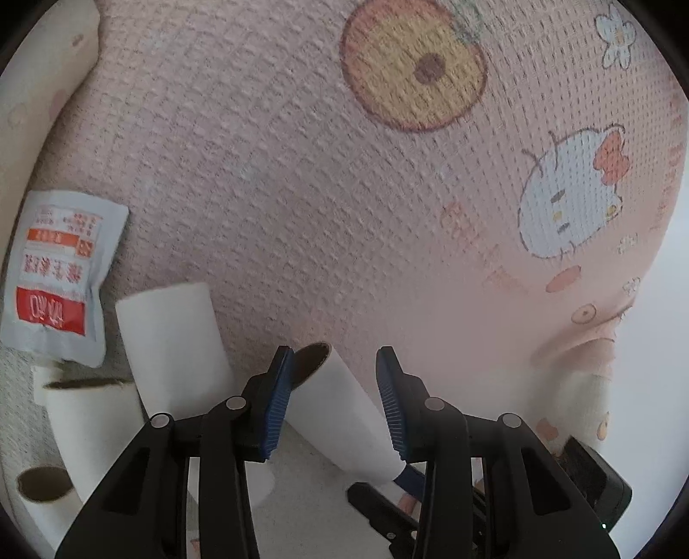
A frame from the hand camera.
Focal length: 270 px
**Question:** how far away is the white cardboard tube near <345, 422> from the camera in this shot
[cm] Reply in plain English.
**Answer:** The white cardboard tube near <345, 422> appears at a camera distance of 11.8 cm.

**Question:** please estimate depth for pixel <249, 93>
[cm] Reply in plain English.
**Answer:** The camera sees pixel <249, 93> at a depth of 8.5 cm.

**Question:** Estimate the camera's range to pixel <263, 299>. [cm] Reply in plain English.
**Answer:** Measured from the camera, pixel <263, 299> is 14.2 cm away.

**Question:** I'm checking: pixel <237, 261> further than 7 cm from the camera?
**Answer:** Yes.

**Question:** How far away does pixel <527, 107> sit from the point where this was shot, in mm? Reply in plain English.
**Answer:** The camera is separated from pixel <527, 107> by 92 mm.

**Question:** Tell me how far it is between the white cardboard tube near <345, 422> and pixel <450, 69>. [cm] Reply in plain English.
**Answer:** The distance from the white cardboard tube near <345, 422> to pixel <450, 69> is 17.5 cm.

